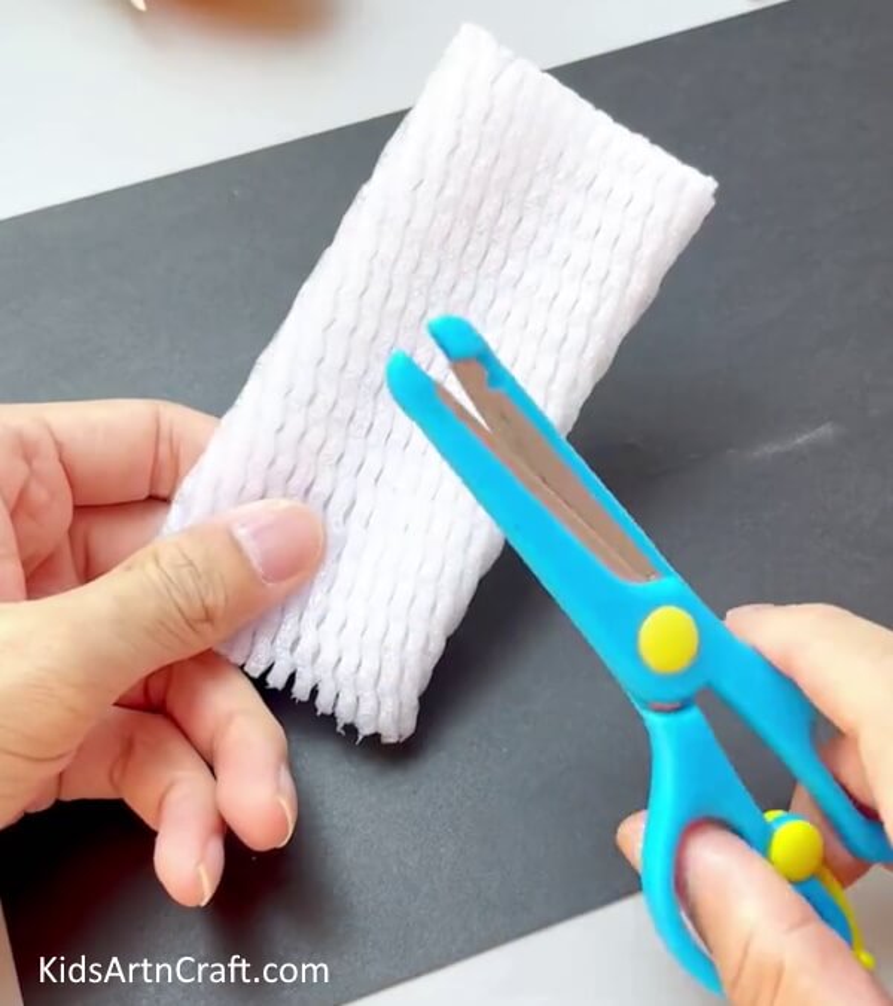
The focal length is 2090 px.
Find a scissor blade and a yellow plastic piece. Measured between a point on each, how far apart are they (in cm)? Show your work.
Scissor blade: pixel (546, 471), depth ≈ 36.3 cm
Yellow plastic piece: pixel (799, 871), depth ≈ 37.3 cm
Difference across the image ≈ 8.5 cm
Depth difference = 37.3 - 36.3 = 1.0 cm
Distance = sqrt(difference across the image^2 + depth difference^2) = sqrt(8.5^2 + 1.0^2) = 8.6 cm
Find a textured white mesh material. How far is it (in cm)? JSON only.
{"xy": [393, 265], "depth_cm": 42.4}
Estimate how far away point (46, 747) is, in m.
0.391
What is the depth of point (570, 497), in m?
0.364
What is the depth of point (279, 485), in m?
0.419
